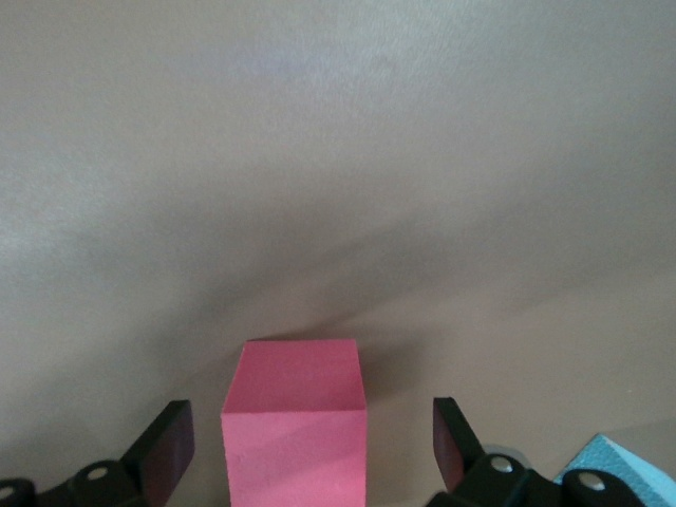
how far left or right do the fingers have to go to be in line with the red cube located at (297, 428)
[cm]
=> For the red cube located at (297, 428): 0.7 cm left.
In the camera on the hand, the red cube located at (297, 428) is how much up or down from the gripper center line in cm?
=> Go 1.1 cm down.
